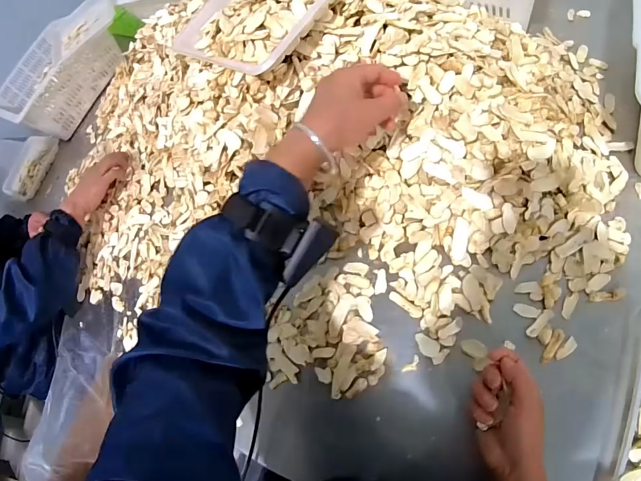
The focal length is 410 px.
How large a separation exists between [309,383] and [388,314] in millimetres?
135

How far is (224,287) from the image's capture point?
1.105ft

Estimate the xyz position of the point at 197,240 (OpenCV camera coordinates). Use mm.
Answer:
(-107, 0, 341)

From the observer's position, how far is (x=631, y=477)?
0.982 feet

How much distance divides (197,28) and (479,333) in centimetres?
60.5

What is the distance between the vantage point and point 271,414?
0.504 meters

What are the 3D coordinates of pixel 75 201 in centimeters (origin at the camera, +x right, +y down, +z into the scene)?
(-49.0, -7.2, 70.1)

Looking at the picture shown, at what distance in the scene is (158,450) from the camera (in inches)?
8.82

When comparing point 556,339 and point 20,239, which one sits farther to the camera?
point 20,239

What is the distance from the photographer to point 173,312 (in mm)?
314

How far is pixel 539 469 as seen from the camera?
0.310 m

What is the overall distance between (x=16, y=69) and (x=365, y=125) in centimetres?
160.5

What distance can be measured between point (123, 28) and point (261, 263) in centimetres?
112.0

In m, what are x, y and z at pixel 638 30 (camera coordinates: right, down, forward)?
(0.369, -0.240, 0.312)

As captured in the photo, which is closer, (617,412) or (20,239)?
(617,412)

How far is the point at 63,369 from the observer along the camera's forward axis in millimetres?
732

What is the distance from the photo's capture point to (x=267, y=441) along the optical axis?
49.6 cm

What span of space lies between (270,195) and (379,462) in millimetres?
333

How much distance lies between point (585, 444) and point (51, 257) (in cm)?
89.9

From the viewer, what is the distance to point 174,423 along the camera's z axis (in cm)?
24.4
